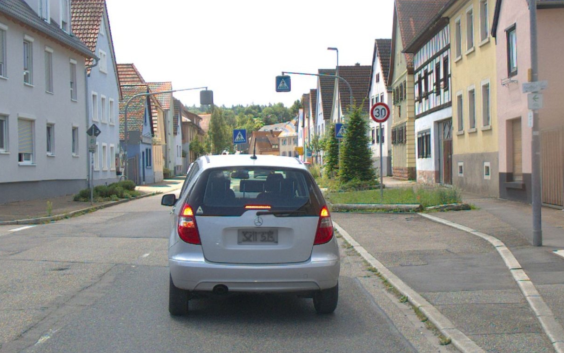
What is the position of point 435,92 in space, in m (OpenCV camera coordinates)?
(7.30, -3.80, 36.01)

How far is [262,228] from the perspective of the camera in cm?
729

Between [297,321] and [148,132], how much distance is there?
163ft

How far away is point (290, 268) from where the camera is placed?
7325mm

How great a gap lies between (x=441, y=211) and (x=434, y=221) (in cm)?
195

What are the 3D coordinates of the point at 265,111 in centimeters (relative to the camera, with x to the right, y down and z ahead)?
(-90, -339, 4113)

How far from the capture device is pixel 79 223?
19518 millimetres

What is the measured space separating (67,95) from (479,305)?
95.7 ft

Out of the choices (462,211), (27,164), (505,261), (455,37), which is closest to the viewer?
(505,261)

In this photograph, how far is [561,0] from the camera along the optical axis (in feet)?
65.6

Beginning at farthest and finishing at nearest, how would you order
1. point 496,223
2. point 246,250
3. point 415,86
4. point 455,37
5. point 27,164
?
point 415,86 → point 455,37 → point 27,164 → point 496,223 → point 246,250

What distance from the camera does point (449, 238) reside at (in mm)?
14263

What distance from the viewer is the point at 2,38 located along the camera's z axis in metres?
26.9

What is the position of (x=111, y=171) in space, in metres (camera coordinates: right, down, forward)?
(-9.85, -0.26, 43.10)

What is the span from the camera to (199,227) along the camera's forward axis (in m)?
7.28

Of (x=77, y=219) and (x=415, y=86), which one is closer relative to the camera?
(x=77, y=219)

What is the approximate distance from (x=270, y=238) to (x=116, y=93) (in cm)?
3903

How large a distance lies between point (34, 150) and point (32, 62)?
11.1ft

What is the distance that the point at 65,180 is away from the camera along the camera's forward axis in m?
33.8

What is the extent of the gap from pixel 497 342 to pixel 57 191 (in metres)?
28.7

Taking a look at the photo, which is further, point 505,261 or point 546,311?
point 505,261

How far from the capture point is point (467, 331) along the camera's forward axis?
22.6ft

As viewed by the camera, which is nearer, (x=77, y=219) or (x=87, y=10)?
(x=77, y=219)
